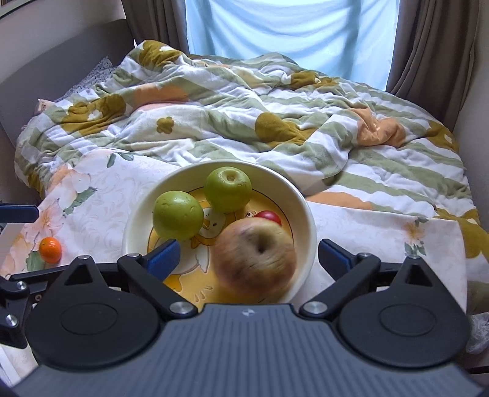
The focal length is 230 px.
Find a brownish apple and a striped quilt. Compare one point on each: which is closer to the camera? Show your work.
Brownish apple: at (255, 256), depth ≈ 16.4 cm
Striped quilt: at (354, 145), depth ≈ 61.8 cm
Comparison: 16.4 < 61.8
Answer: brownish apple
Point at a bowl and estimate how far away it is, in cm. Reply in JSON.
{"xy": [192, 279], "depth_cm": 20.8}
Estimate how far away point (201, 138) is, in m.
0.668
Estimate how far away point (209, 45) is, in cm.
131.0
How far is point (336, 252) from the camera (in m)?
0.109
